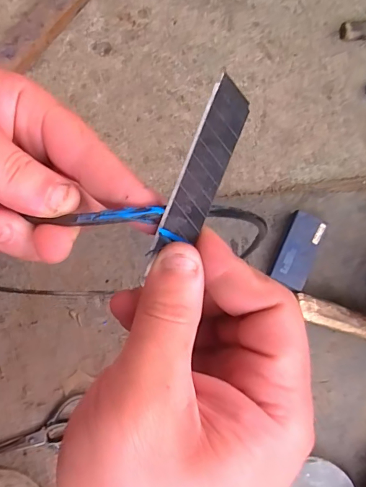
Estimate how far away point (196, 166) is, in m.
0.167
